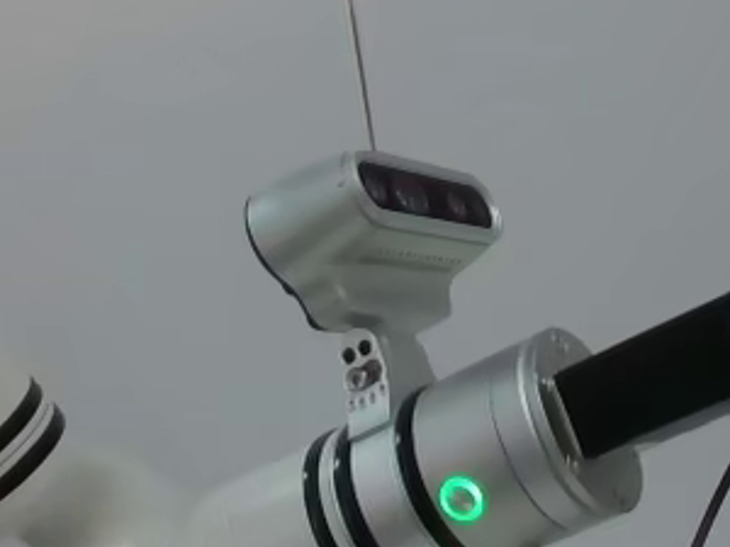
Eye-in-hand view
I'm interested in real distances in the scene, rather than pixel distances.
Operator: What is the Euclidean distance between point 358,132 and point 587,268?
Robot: about 0.146 metres
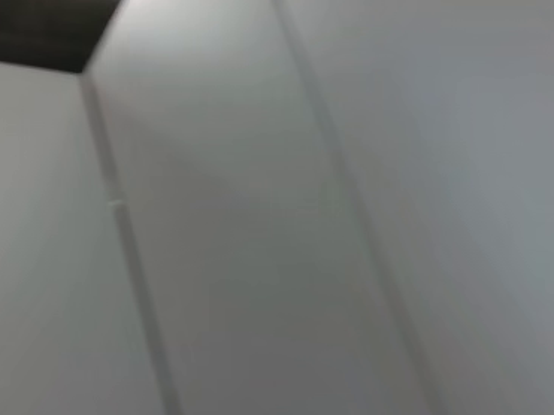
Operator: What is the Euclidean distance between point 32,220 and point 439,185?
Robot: about 0.491 metres
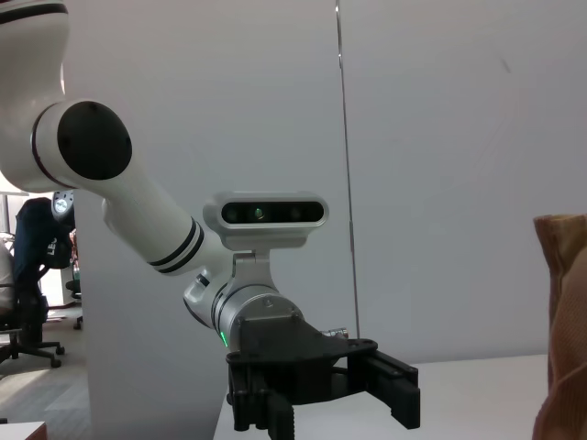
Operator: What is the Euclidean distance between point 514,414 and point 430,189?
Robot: about 0.319 metres
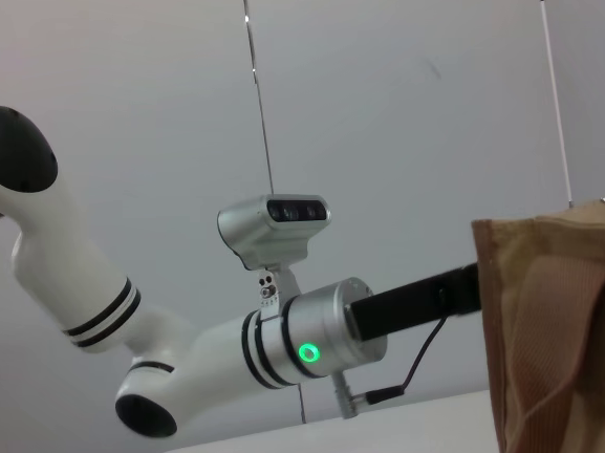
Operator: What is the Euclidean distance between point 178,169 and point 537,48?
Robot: about 0.494 metres
